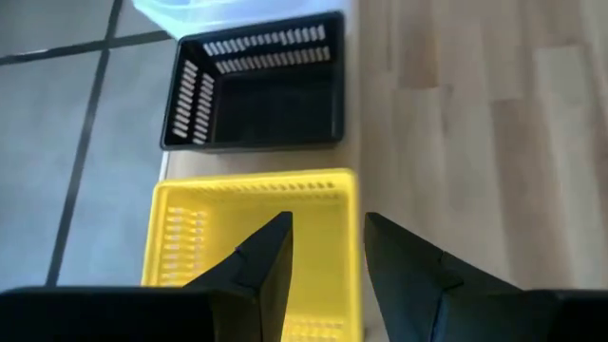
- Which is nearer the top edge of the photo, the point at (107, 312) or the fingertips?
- The fingertips are nearer the top of the photo than the point at (107, 312).
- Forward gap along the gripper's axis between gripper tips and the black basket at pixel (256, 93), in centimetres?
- Something like 26.6 cm.
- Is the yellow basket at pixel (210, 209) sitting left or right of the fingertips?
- Easy: left.
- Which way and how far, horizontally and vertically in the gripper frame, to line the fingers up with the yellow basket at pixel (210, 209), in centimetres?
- Go 10.6 cm to the left and 8.2 cm down.
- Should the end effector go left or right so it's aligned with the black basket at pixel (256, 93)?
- Left!
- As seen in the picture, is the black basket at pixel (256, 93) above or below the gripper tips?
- The black basket at pixel (256, 93) appears above the gripper tips in the picture.
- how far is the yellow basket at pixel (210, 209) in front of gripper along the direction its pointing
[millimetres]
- 177 mm or so.
